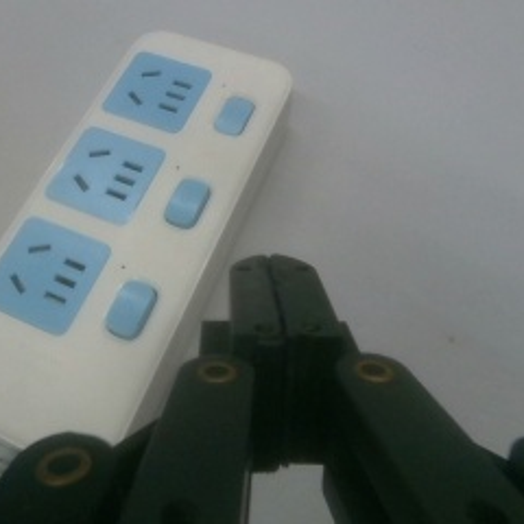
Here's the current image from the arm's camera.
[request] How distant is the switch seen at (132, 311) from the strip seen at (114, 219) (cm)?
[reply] Approx. 3.5 cm
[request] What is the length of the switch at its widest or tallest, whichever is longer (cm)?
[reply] Approx. 1.9 cm
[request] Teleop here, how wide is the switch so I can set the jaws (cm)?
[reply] Approx. 1.2 cm
